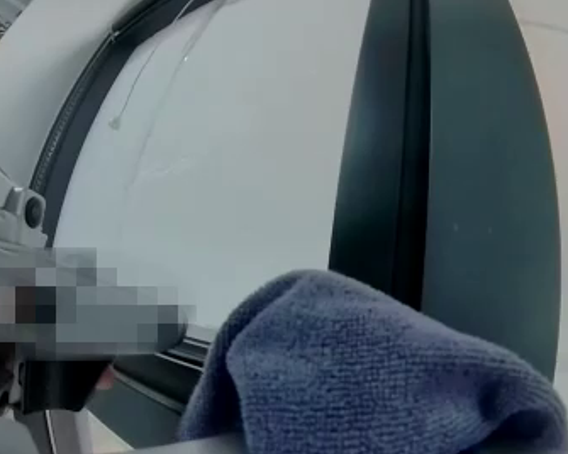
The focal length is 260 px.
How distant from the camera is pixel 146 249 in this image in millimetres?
360

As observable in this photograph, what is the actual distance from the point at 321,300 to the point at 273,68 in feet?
1.208

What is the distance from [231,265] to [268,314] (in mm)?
197

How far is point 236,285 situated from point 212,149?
0.184 metres

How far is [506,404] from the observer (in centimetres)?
4.2

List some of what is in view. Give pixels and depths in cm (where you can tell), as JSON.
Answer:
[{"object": "post", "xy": [448, 168]}, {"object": "cloth", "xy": [372, 387], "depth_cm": 5.3}]

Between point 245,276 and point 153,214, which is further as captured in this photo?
point 153,214

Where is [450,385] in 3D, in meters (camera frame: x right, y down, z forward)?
(0.042, 0.041, 0.049)

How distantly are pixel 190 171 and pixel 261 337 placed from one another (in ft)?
1.055

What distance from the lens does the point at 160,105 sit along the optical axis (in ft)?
1.588

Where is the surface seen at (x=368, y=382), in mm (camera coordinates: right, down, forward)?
(20, 39, 54)

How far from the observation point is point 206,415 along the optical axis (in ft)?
0.285

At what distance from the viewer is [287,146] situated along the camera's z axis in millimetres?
287

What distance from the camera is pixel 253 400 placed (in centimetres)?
6.0

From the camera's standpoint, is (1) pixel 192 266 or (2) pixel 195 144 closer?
(1) pixel 192 266

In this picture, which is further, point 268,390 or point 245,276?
point 245,276

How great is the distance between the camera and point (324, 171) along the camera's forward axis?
25.3cm

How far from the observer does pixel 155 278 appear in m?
0.334
